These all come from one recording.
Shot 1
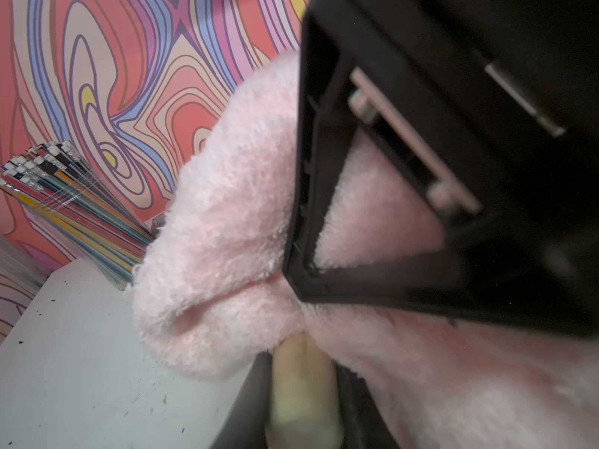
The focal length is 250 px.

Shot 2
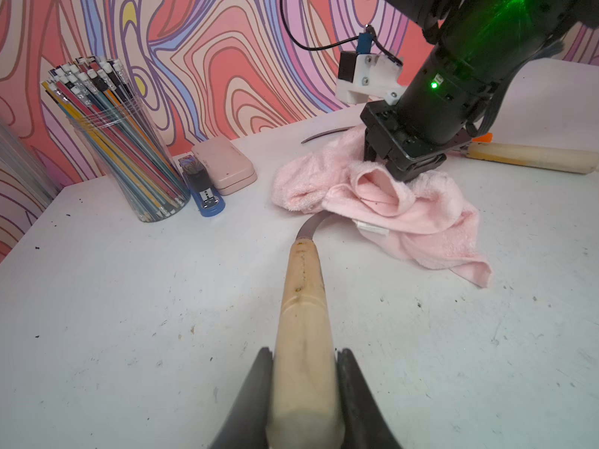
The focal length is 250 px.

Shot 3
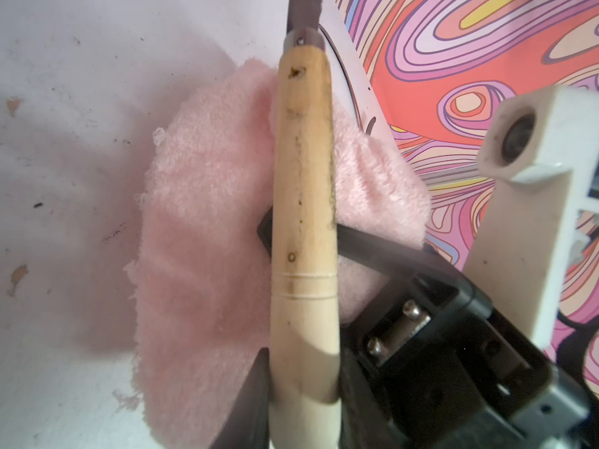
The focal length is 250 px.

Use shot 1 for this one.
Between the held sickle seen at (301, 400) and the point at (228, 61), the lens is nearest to the held sickle seen at (301, 400).
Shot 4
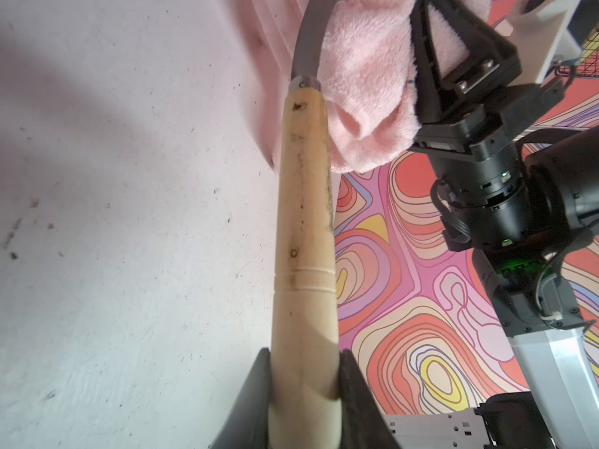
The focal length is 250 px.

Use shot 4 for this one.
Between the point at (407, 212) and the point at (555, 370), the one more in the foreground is the point at (555, 370).
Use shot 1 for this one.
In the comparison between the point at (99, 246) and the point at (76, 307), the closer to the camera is the point at (99, 246).
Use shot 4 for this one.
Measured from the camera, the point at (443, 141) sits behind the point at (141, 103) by 47 millimetres.
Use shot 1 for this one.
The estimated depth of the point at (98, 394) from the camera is 253 millimetres.
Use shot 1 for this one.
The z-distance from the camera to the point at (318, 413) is 66 millimetres.
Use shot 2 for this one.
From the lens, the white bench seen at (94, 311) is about 279 millimetres away.
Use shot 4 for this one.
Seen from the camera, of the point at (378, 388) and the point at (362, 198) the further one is the point at (362, 198).
